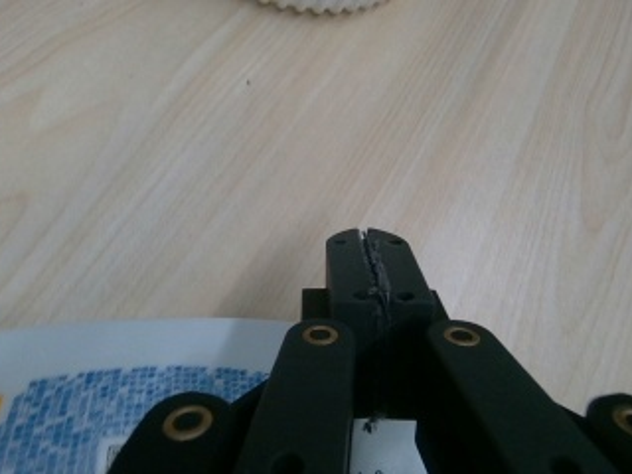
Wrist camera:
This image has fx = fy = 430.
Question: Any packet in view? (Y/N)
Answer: Y

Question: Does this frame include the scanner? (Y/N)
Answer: N

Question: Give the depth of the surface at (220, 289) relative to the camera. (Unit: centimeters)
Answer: Looking through the camera, the surface at (220, 289) is about 13 centimetres away.

